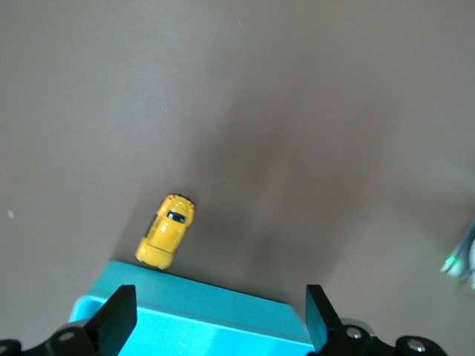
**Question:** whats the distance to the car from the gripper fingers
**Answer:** approximately 0.228 m

